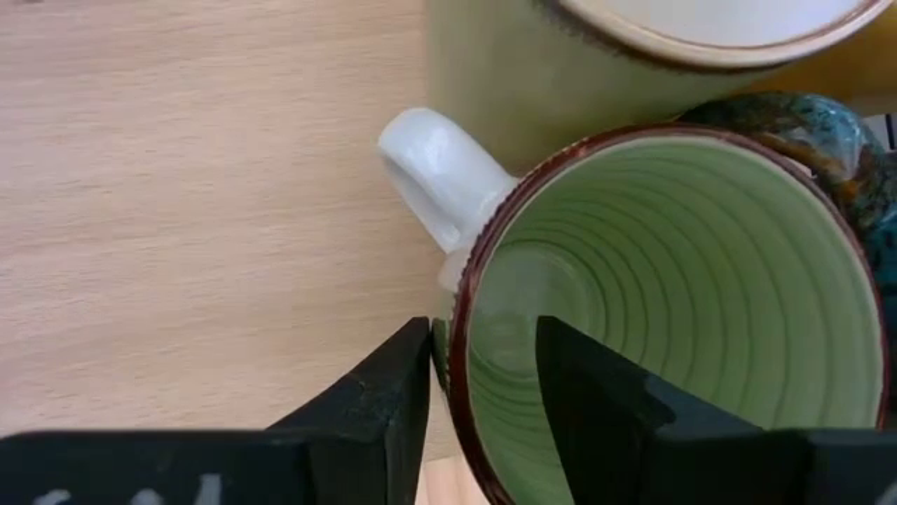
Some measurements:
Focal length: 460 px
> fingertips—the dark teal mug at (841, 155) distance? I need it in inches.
3 in, roughly.
